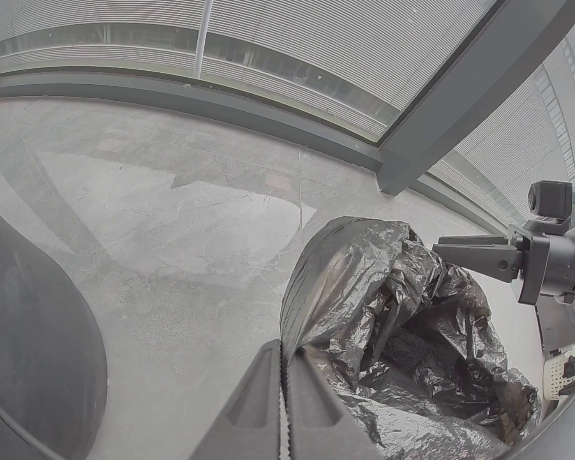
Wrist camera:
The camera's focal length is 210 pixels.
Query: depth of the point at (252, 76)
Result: 18.3 inches
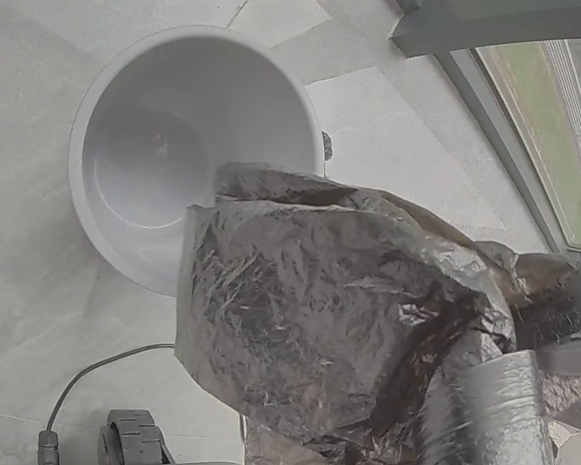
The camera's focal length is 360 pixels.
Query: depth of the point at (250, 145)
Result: 18.0 inches
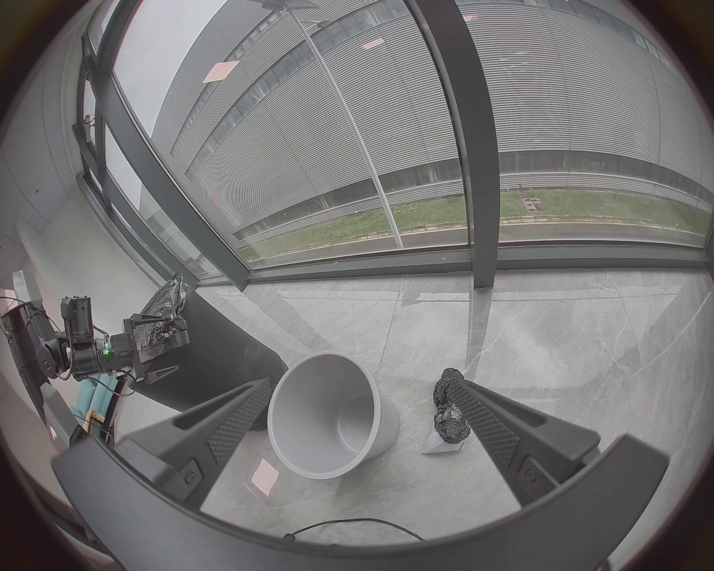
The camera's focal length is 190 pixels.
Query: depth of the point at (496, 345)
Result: 17.0 inches
